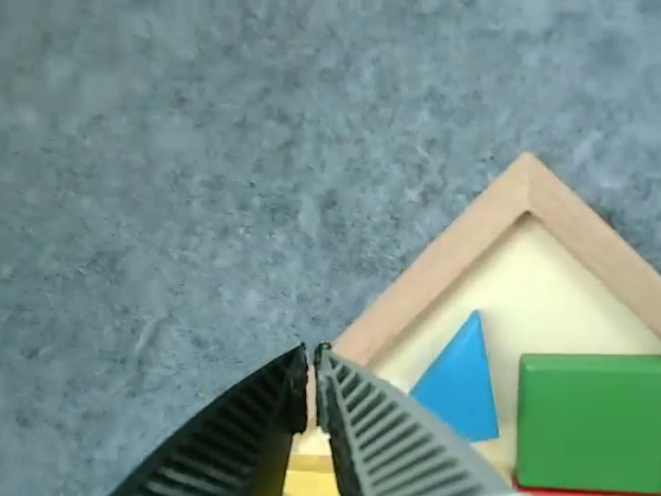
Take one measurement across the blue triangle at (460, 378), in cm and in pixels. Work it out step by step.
Actual size ≈ 2.0 cm
Edge pixels: (414, 385), (489, 374)
Size in pixels = sqrt((489 - 414)^2 + (385 - 374)^2) = 76 px
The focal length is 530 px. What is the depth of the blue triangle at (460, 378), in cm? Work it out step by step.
Depth = focal length * actual size / size in pixels = 530 * 2.0 / 76 = 13.9 cm
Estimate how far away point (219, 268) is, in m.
0.156
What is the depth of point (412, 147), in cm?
13.9
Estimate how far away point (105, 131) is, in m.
0.154
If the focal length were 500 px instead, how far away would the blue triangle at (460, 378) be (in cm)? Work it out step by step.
Depth = focal length * actual size / size in pixels = 500 * 2.0 / 76 = 13.2 cm
